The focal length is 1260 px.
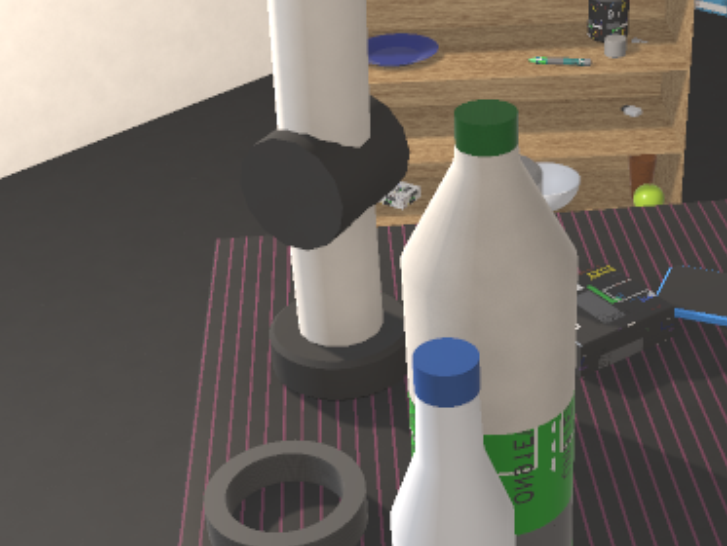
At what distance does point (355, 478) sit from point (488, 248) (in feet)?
0.889

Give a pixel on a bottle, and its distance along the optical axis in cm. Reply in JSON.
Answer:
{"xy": [523, 332], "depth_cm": 59.9}

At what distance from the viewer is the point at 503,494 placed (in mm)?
595

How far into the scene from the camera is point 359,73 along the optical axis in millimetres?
823

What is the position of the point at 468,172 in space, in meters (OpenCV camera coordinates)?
(0.049, -0.047, 0.588)

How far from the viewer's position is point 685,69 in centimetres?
265.6

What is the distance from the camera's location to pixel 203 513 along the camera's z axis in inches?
32.53

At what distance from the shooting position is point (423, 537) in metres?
0.583

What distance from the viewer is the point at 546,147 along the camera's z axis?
2.815 metres

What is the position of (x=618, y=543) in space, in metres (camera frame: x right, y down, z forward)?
(0.158, 0.167, 0.776)

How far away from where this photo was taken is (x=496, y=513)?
23.03 inches

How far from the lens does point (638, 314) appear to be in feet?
3.077
